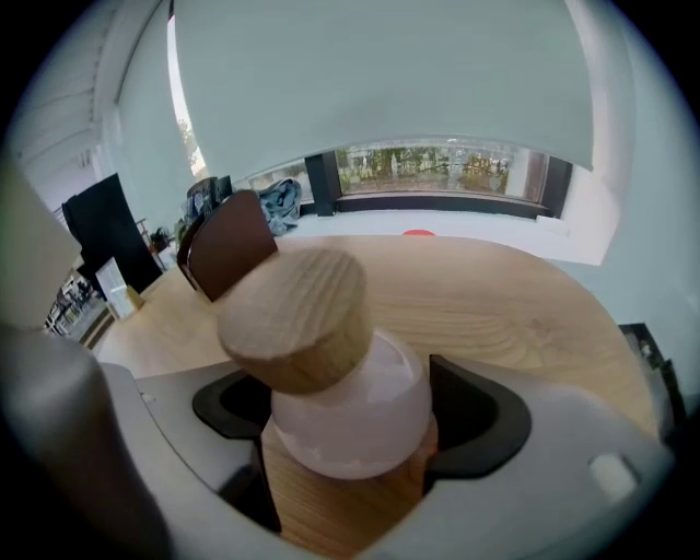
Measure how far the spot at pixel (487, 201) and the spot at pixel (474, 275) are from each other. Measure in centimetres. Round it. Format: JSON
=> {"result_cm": 54}
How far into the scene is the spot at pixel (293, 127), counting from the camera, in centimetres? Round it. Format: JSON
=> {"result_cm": 44}
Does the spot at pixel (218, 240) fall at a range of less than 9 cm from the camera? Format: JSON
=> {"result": false}
